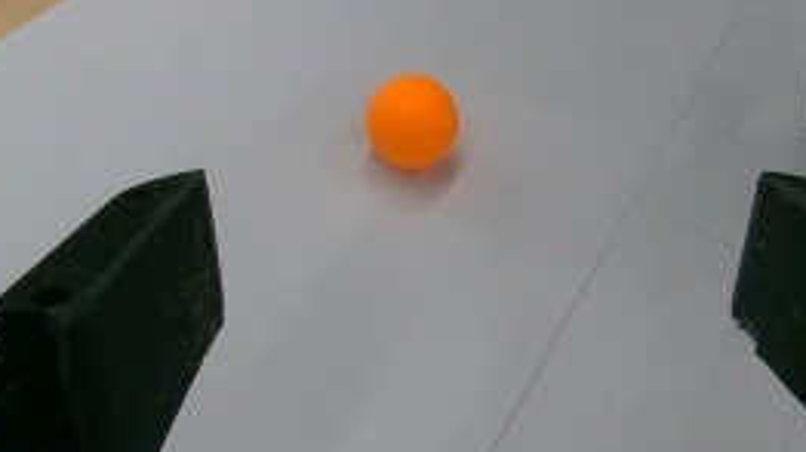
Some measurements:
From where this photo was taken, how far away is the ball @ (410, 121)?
Looks like 10.7 in.
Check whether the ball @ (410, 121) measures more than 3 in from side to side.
no
